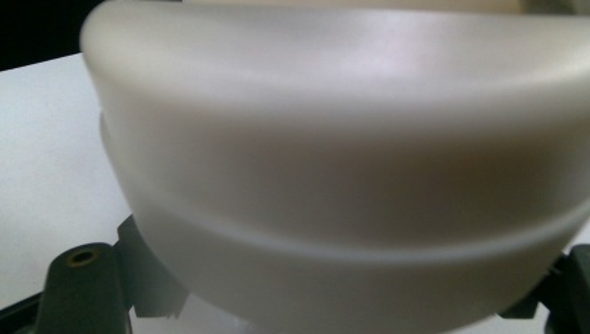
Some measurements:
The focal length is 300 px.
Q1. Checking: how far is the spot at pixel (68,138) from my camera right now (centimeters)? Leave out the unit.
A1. 22.2

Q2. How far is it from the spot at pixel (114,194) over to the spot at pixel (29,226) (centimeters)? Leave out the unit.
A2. 4.2

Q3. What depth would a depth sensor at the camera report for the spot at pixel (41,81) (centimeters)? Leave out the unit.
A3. 30.0

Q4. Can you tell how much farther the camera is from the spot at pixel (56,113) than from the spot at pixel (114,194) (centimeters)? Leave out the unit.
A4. 7.2

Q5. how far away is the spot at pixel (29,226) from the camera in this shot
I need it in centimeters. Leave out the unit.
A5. 15.9

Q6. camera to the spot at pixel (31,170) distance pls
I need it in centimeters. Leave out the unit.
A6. 19.3

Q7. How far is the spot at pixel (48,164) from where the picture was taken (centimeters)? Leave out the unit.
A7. 19.8

